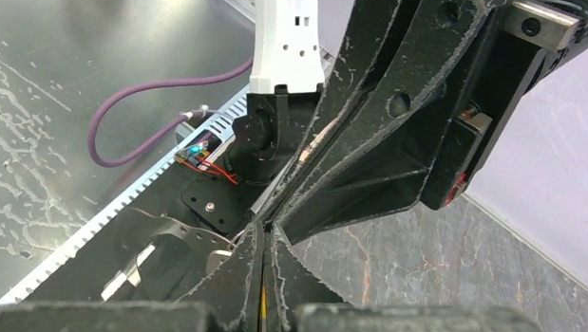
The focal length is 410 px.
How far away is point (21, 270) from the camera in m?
0.350

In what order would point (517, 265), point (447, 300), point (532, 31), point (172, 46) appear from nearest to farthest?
point (532, 31)
point (447, 300)
point (172, 46)
point (517, 265)

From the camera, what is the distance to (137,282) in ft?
1.270

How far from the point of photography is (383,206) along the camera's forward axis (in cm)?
19.3

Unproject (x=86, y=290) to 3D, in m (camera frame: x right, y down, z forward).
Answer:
(-0.192, 0.116, 0.363)

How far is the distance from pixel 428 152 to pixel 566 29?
6.4 centimetres

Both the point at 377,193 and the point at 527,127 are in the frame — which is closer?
the point at 377,193

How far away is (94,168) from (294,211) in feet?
1.140

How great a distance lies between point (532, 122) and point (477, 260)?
22.5 centimetres

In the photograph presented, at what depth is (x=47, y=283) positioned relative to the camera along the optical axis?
1.158ft

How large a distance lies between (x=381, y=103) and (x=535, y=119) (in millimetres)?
586

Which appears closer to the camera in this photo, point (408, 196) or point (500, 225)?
point (408, 196)

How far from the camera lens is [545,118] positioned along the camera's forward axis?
2.060 feet

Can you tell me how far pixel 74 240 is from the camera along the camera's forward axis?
1.259ft

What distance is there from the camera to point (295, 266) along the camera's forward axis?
100 mm

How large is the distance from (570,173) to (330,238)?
415mm

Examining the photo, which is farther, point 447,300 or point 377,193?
point 447,300

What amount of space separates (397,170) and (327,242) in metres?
0.345

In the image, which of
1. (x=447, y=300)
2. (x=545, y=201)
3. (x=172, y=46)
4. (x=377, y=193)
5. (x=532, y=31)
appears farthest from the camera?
(x=545, y=201)

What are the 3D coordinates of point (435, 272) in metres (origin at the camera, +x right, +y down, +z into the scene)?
(0.190, 0.144, 0.558)

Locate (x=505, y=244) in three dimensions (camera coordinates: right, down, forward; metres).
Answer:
(0.328, 0.122, 0.651)

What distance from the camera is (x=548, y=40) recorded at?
137 millimetres

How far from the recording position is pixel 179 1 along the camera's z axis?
2.115 ft
